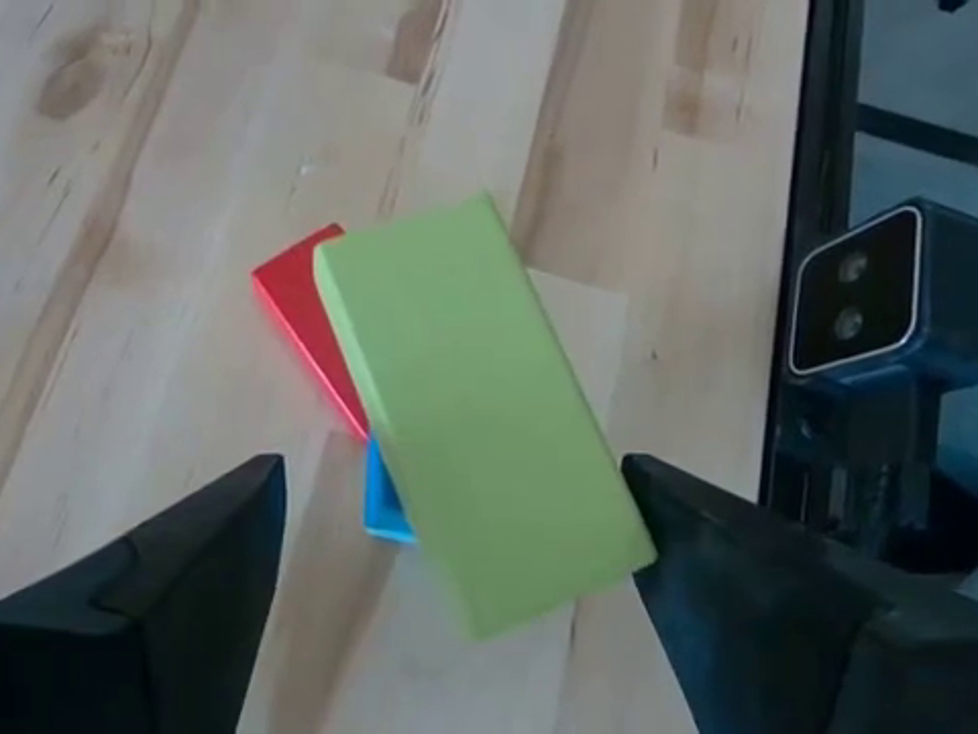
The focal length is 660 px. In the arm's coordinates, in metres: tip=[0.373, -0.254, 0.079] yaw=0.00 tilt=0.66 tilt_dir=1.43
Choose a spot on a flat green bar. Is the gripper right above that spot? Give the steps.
Flat green bar: at (481, 408)
Where the gripper would land: (460, 487)
Gap right in the image ~ -0.001 m
Gap up in the image ~ 0.009 m
Image right, in the arm's axes = (cos(yaw), sin(yaw)) = (cos(0.00), sin(0.00)) = (1.000, 0.000)
Image up, in the arm's axes = (-sin(yaw), cos(yaw)) = (0.000, 1.000)
Move = gap right * image right + gap up * image up = -0.001 * (1.000, 0.000) + 0.009 * (0.000, 1.000) = (-0.001, 0.009) m
New position = tip + move = (0.373, -0.254) + (-0.001, 0.009) = (0.372, -0.245) m
Length of the move = sqrt((-0.001)**2 + 0.009**2) = 0.009 m
Lined up (within 0.02 m)? 0.009 < 0.02, so yes
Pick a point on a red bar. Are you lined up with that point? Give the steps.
Red bar: at (304, 319)
Where the gripper would land: (460, 487)
Gap right in the image ~ -0.030 m
Gap up in the image ~ 0.057 m
Image right, in the arm's axes = (cos(yaw), sin(yaw)) = (cos(0.00), sin(0.00)) = (1.000, 0.000)
Image up, in the arm's axes = (-sin(yaw), cos(yaw)) = (0.000, 1.000)
Move = gap right * image right + gap up * image up = -0.030 * (1.000, 0.000) + 0.057 * (0.000, 1.000) = (-0.030, 0.057) m
New position = tip + move = (0.373, -0.254) + (-0.030, 0.057) = (0.343, -0.197) m
Length of the move = sqrt((-0.030)**2 + 0.057**2) = 0.064 m
Lined up (within 0.02 m)? 0.064 >= 0.02, so no
